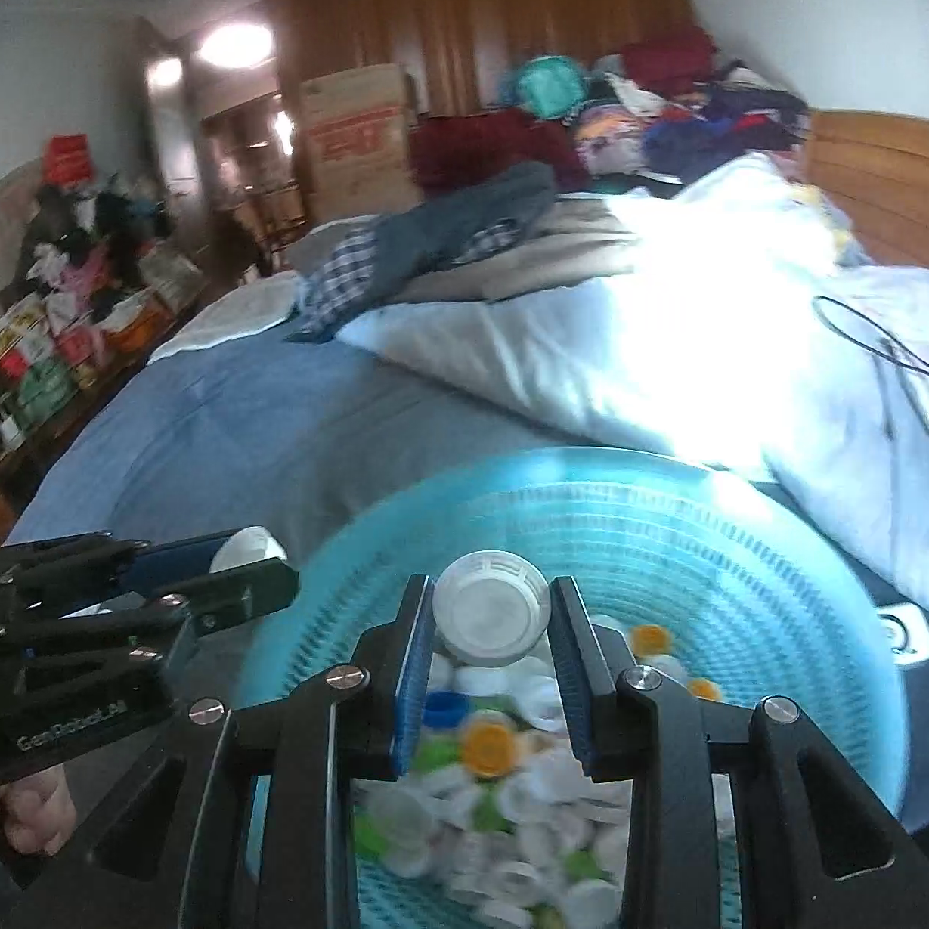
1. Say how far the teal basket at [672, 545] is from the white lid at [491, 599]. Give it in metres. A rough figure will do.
about 0.24 m
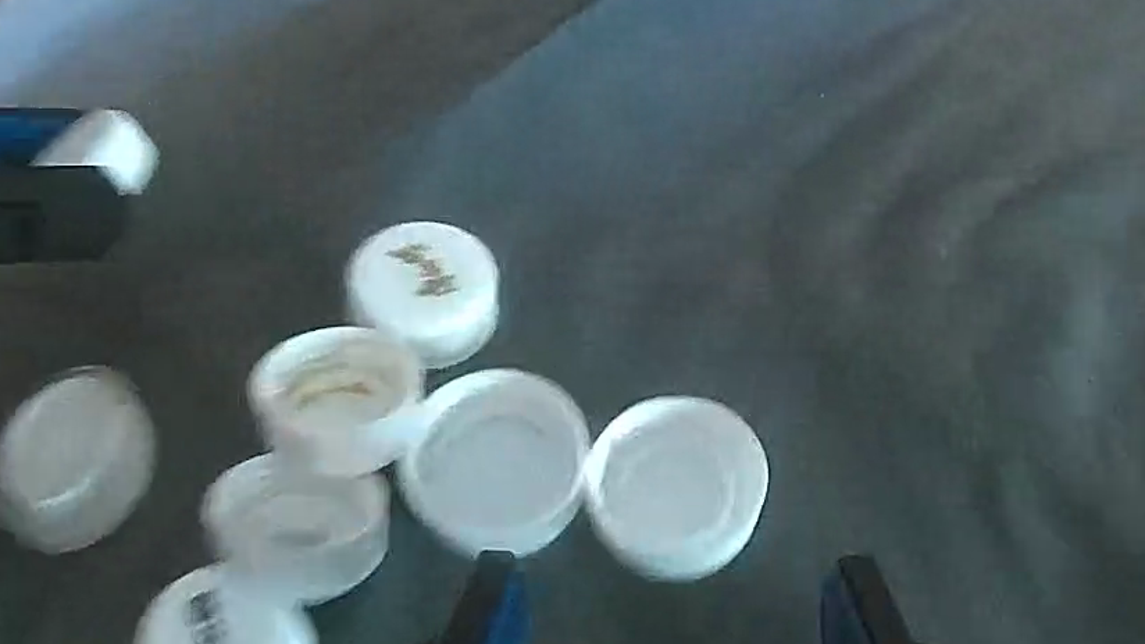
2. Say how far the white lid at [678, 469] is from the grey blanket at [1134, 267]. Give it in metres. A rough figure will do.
about 0.13 m
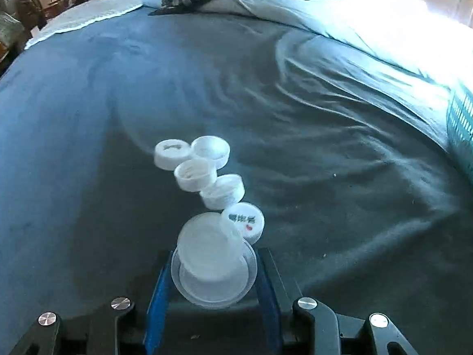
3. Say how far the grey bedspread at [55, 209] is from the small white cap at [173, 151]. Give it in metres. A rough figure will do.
about 0.11 m
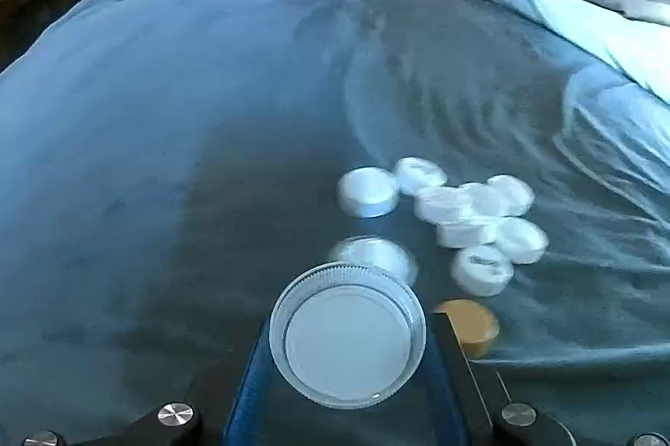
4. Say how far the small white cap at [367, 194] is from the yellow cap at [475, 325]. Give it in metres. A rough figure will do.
about 0.10 m
